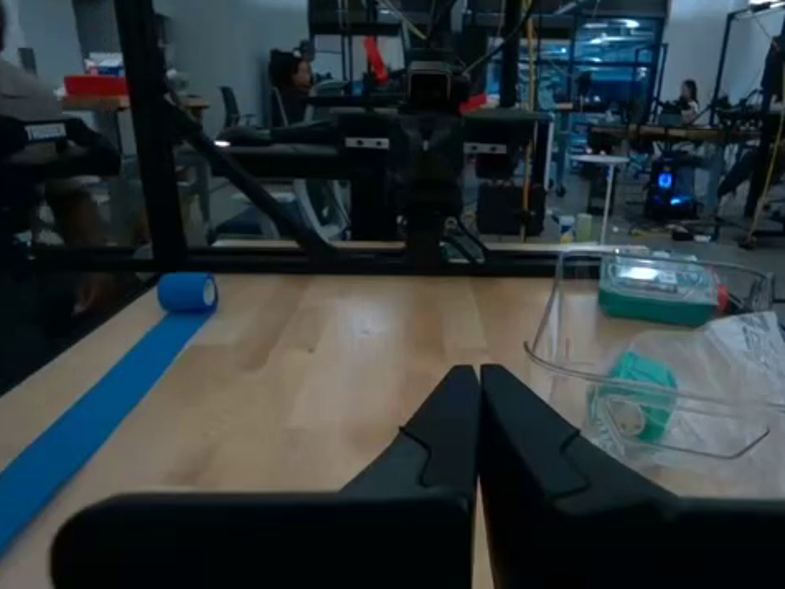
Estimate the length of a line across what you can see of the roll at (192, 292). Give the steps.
Real size ≈ 6.4 cm
Edges: (157, 292), (216, 292)
Apparent size = 216 - 157 = 59 px
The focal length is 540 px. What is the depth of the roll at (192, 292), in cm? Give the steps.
Distance from the camera = focal length * real size / apparent size = 540 * 6.4 / 59 = 58.6 cm
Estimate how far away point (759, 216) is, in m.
4.20
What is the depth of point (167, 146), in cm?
70.6
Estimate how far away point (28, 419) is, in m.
0.41
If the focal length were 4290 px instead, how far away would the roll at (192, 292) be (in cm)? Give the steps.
Distance from the camera = focal length * real size / apparent size = 4290 * 6.4 / 59 = 465.4 cm
